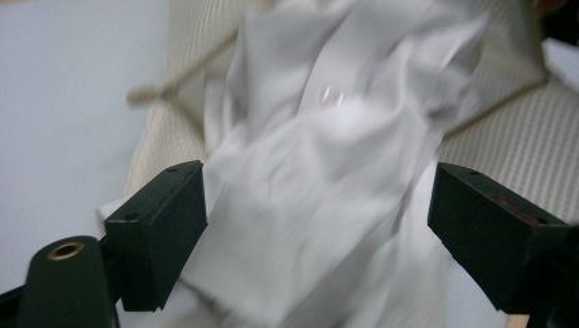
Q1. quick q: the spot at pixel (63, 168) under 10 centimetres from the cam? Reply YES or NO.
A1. NO

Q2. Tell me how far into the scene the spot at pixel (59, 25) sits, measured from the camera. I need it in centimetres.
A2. About 28.5 centimetres

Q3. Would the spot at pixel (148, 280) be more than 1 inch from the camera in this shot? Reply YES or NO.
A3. YES

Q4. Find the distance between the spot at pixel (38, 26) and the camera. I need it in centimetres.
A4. About 28.2 centimetres

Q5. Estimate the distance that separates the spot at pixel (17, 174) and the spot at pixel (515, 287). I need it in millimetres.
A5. About 244 millimetres

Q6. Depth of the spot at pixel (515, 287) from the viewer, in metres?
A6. About 0.060 metres

